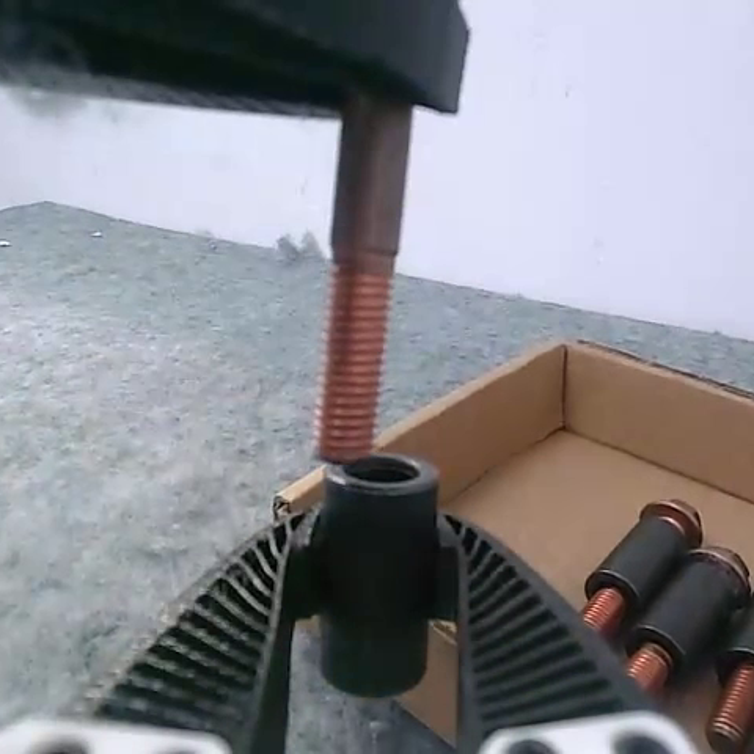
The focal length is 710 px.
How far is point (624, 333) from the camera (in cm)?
41.5
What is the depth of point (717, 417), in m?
0.258
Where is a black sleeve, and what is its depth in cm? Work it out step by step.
Location: (374, 585)
Opposite edges: (319, 575), (439, 575)
Size in the image = 439 − 319 = 120 px
Physical size ≈ 2.0 cm
Depth = focal length × physical size ÷ size in the image = 710 × 2.0 ÷ 120 = 11.8 cm
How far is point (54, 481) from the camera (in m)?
0.263
